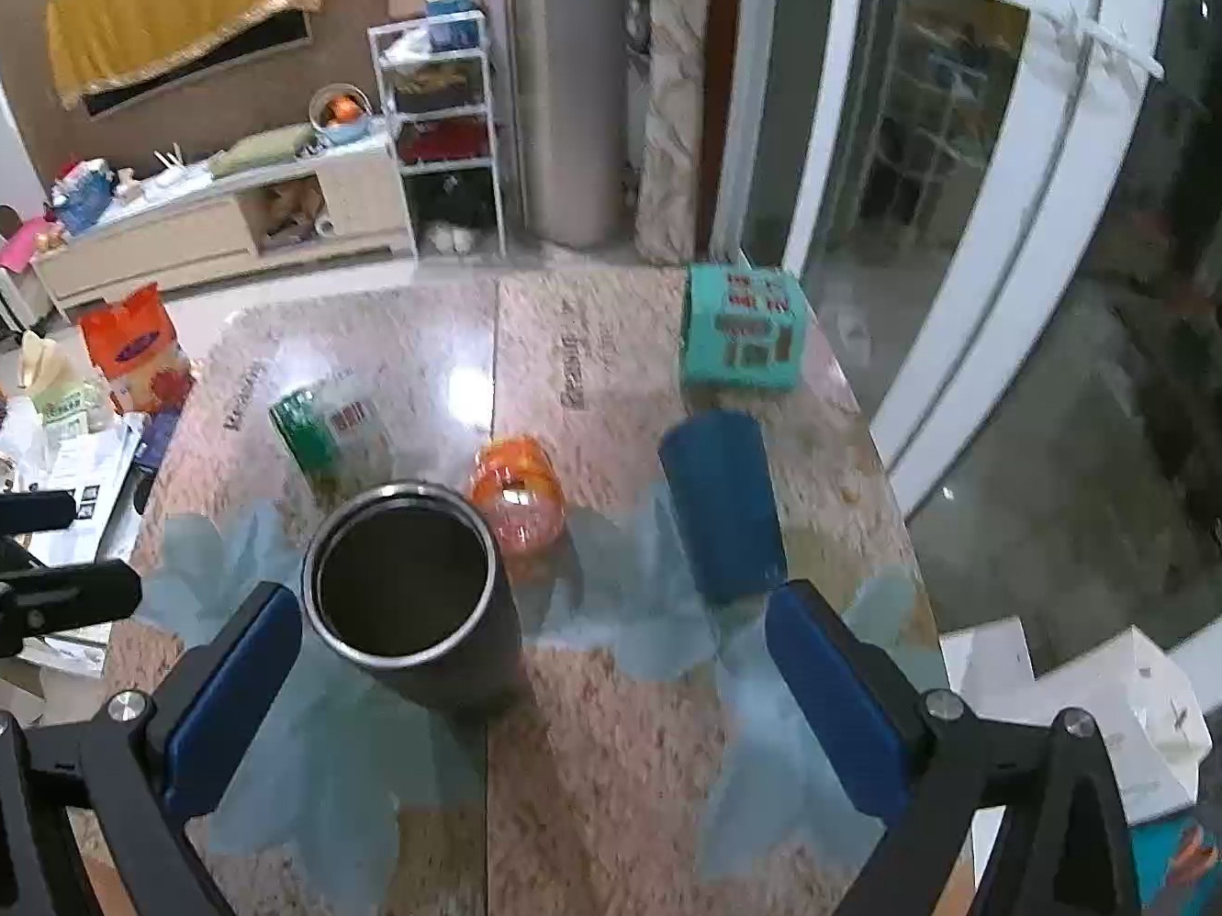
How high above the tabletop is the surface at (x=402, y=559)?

13.2 cm

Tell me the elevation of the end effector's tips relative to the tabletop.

21.8 cm

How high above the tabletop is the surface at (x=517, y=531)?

2.2 cm

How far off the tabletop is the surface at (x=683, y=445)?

5.5 cm

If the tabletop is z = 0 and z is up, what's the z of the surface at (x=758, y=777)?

0.0 cm

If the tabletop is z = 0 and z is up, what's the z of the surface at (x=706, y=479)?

5.5 cm

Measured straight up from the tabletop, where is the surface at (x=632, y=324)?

0.0 cm

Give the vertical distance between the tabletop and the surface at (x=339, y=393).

5.4 cm

